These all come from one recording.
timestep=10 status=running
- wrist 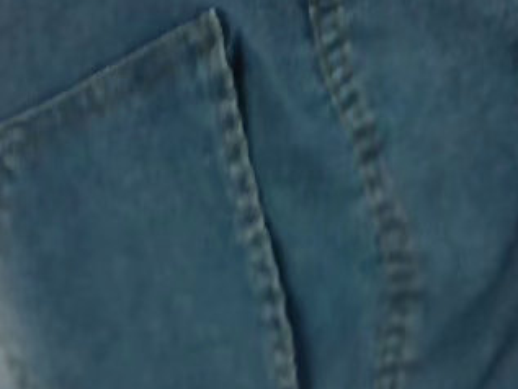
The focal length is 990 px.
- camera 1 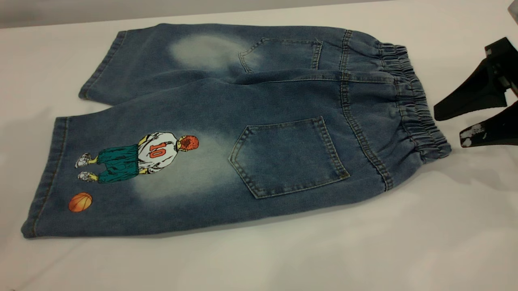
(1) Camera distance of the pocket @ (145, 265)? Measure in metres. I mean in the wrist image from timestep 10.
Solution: 0.278
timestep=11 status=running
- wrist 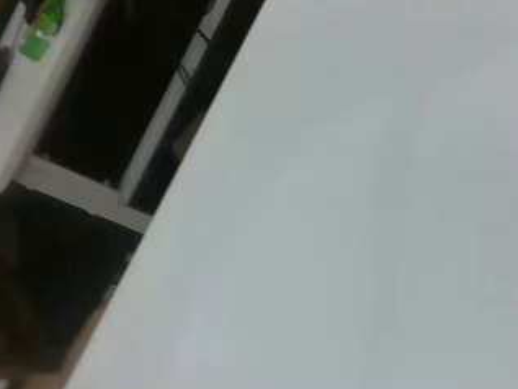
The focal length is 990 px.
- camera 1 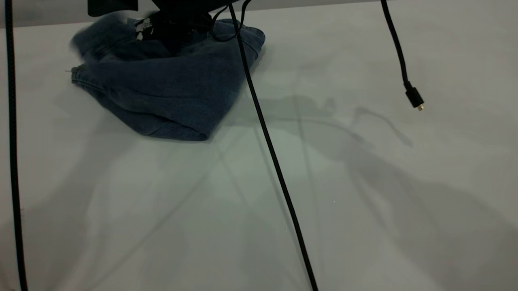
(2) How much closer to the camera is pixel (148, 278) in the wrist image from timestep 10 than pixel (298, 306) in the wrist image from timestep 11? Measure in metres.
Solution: 0.196
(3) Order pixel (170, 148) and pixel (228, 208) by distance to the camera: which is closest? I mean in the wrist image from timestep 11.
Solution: pixel (228, 208)
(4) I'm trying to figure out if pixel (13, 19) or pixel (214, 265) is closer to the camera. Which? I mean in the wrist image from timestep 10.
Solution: pixel (214, 265)
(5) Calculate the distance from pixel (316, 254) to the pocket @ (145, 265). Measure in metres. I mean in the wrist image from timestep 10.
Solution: 0.064
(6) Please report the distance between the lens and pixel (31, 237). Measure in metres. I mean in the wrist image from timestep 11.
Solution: 1.836
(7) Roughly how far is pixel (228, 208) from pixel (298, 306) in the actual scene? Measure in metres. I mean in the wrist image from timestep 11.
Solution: 0.108
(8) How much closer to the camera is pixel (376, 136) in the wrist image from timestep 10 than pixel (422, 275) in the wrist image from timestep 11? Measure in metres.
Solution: 0.199
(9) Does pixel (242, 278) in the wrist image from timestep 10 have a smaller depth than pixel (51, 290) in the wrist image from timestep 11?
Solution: Yes.
